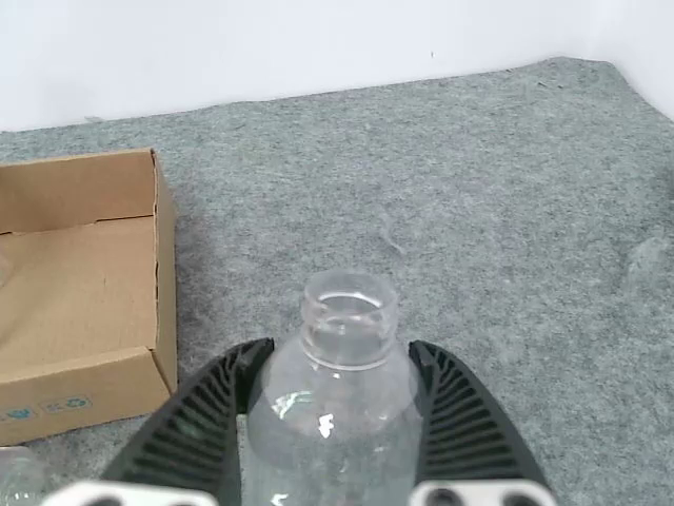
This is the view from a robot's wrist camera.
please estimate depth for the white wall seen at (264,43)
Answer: 431 millimeters
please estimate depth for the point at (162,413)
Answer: 91 millimeters
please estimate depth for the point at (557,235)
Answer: 358 millimeters
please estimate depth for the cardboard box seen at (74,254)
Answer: 311 millimeters
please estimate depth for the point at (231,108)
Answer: 452 millimeters
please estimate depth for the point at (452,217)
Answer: 363 millimeters
